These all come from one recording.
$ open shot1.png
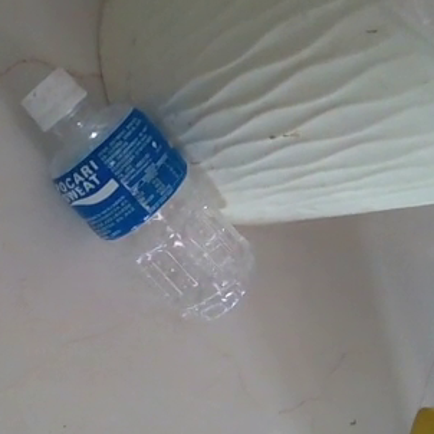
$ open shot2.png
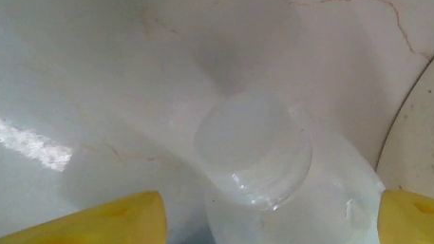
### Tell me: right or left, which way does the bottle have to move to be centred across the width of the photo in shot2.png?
left

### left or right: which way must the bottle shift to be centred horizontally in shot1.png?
right

